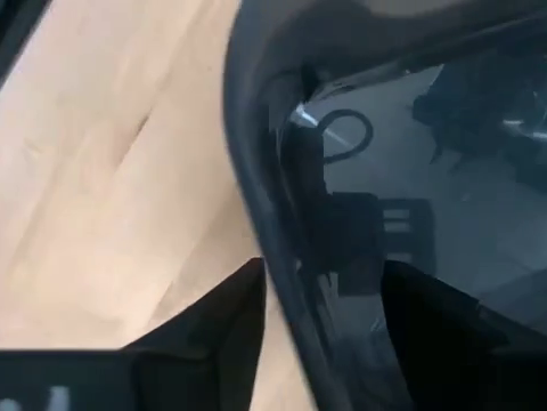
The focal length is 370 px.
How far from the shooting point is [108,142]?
160 millimetres

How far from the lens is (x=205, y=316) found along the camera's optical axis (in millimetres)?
70

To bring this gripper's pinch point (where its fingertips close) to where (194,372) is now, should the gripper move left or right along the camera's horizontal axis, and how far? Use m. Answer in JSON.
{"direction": "left", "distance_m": 0.027}

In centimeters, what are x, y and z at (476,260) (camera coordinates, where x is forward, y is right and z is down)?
(15.4, 8.7, 2.4)

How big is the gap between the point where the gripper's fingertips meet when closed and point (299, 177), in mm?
51

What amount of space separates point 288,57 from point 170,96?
53mm

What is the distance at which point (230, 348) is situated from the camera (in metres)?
0.07

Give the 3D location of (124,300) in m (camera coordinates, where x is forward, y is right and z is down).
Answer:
(0.172, -0.068, 0.043)

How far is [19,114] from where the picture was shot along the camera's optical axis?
157mm

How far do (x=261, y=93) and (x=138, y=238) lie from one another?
0.274 feet

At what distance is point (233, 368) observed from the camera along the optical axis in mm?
68

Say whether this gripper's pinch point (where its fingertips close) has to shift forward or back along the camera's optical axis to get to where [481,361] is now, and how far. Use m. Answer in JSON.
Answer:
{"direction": "back", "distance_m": 0.049}

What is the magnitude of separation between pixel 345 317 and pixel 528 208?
0.296ft

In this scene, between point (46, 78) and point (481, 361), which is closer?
point (481, 361)

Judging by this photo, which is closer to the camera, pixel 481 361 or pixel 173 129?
pixel 481 361

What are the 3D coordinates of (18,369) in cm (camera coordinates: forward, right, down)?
(3.6, -2.4, 1.5)

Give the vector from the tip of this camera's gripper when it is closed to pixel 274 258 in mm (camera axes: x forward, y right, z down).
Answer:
(46, -16, 3)

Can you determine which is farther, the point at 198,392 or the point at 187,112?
the point at 187,112

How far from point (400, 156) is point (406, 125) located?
0.042ft

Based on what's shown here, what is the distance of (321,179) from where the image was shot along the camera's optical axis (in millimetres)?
149

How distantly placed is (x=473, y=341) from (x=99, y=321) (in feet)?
0.53

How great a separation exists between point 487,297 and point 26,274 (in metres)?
0.20

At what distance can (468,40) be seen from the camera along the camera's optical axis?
13.9cm

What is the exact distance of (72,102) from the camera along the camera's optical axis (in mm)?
158

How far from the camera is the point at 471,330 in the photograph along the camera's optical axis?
6.3 cm
